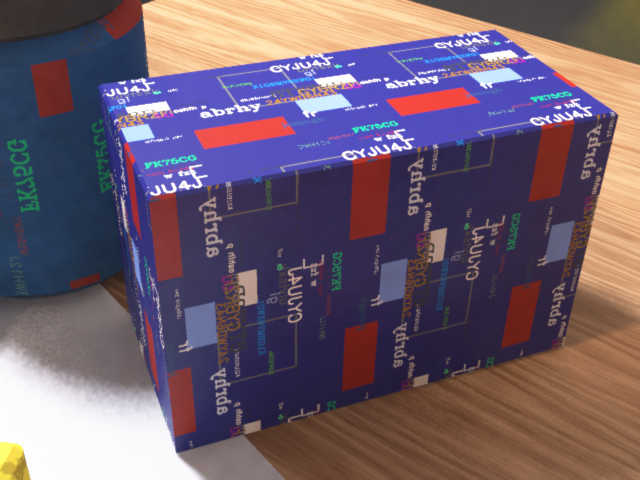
Tell me how far into the scene the box at x=348, y=223 sits, measured from the camera. A rough figure will do. Close to 0.21 m.
please estimate depth for point x=171, y=254
A rough figure will do. The depth is 0.20 m.
Tell which is farther away: point x=237, y=285 or point x=462, y=360. Point x=462, y=360 is further.
For this image, determine the depth of point x=219, y=190. A rough figure will do. It's about 0.19 m away.
what is distance between the box at x=348, y=223 and point x=346, y=297
A rough figure will do. Best guess: 0.02 m.
